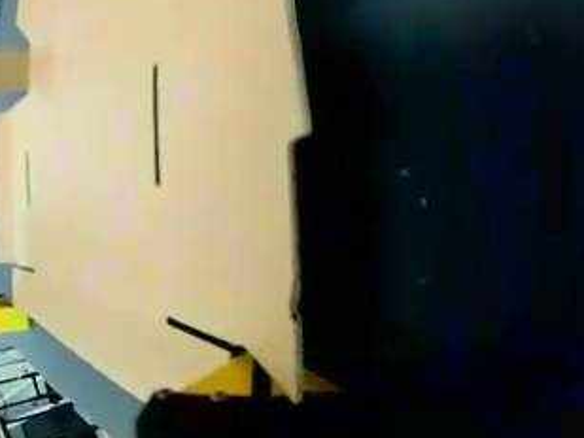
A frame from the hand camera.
Prompt: Less than 0.04 metres from the camera: is that where the spot at (388, 46) is? Answer yes or no.
Response: No.

Prompt: what depth is the spot at (171, 293) at
Use meters. Roughly is fine.
Response: 0.13

Prompt: Which is nearer in depth, the spot at (320, 23) or the spot at (65, 2)?
Response: spot at (320, 23)

Prompt: Hey, which is nearer the camera, the spot at (205, 150) or the spot at (458, 236)?
Response: spot at (458, 236)

